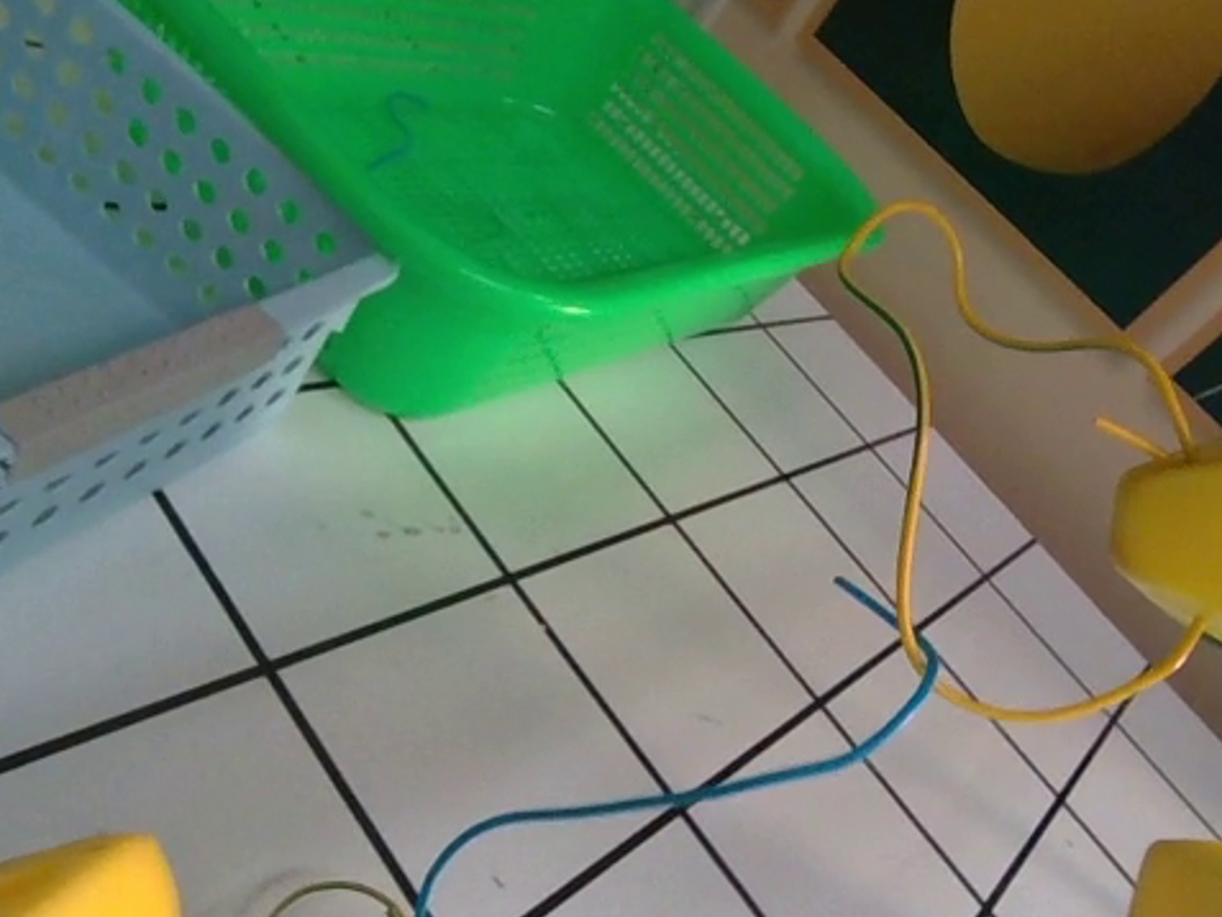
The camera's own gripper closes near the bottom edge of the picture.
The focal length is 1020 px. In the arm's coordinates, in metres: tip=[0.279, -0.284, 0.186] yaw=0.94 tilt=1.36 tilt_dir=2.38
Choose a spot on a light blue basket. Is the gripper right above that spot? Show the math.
Light blue basket: pixel (80, 277)
Spot straight below the gripper: below the picture
Offset right in the picture ≈ -0.125 m
Offset up in the picture ≈ 0.263 m
Picture right, in the arm's axes = (cos(yaw), sin(yaw)) = (cos(0.94), sin(0.94)) = (0.590, 0.808)
Picture up, in the arm's axes = (-sin(yaw), cos(yaw)) = (-0.808, 0.590)
Move = offset right × picture right + offset up × picture up = -0.125 × (0.590, 0.808) + 0.263 × (-0.808, 0.590) = (-0.286, 0.054) m
Target = tip + move = (0.279, -0.284) + (-0.286, 0.054) = (-0.007, -0.230) m
Distance to move = √((-0.286)² + 0.054²) = 0.291 m
Lined up (within 0.02 m)? 0.291 ≥ 0.02, so no
